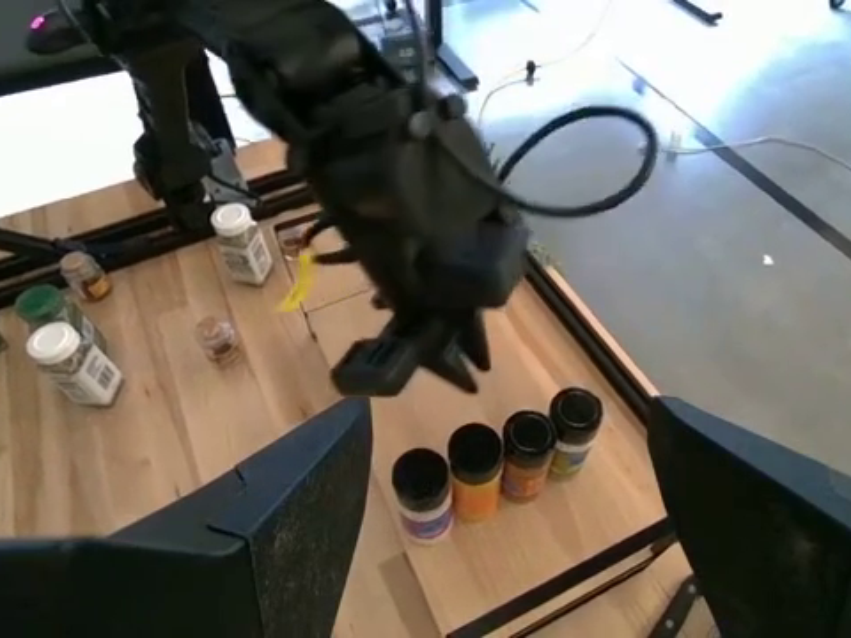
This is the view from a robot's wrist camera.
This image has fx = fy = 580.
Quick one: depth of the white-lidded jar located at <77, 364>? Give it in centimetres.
Its depth is about 58.8 cm.
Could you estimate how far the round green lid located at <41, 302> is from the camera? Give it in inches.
Maybe 23.9 in.
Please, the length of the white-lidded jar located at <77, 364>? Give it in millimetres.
Estimated 112 mm.
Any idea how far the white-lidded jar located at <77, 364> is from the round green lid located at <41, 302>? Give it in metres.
Estimated: 0.085 m.
